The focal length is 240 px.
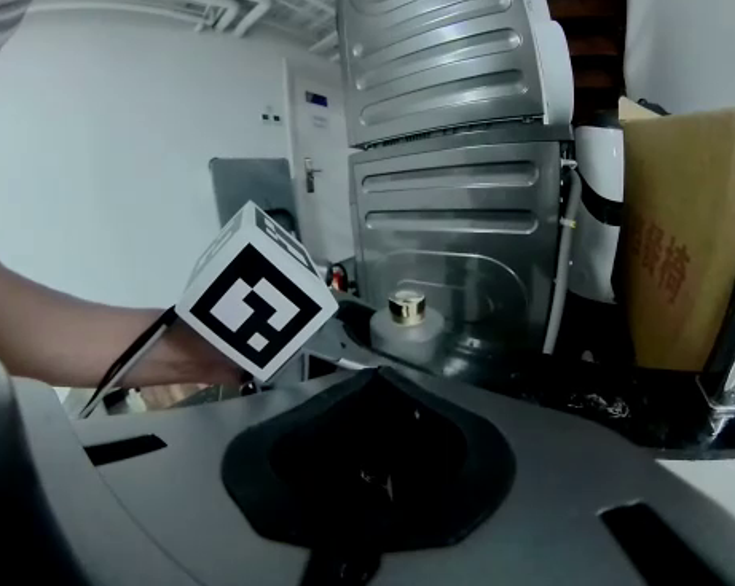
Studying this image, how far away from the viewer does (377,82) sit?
1.396 feet

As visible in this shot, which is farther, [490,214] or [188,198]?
[188,198]

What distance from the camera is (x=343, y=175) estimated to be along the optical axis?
2359mm

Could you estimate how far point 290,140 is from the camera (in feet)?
5.871

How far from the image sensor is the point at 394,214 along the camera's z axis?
0.550m

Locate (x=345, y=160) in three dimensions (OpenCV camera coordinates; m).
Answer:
(-0.246, -1.415, 2.319)

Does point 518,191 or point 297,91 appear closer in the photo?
point 518,191

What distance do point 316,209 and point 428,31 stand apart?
1993 mm

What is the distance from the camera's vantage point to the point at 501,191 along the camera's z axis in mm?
396

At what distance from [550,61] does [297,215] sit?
1.830 m

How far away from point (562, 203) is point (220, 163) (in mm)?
1725

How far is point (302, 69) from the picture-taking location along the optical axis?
1619 millimetres

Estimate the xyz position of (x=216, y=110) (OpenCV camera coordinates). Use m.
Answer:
(-1.100, -1.250, 1.246)

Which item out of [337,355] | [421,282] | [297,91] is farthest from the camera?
[297,91]

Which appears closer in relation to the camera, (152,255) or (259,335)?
(259,335)

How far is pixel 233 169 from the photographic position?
133.9 centimetres

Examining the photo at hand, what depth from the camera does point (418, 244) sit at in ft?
1.791

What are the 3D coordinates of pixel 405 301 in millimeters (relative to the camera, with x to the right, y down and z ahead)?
(31, 7, 196)

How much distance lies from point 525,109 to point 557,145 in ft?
0.289

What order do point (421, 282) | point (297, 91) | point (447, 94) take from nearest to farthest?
1. point (447, 94)
2. point (421, 282)
3. point (297, 91)

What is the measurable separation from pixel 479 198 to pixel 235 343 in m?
0.474

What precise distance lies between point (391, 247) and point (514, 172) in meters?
0.327

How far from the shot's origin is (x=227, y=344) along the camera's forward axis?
11.8 cm
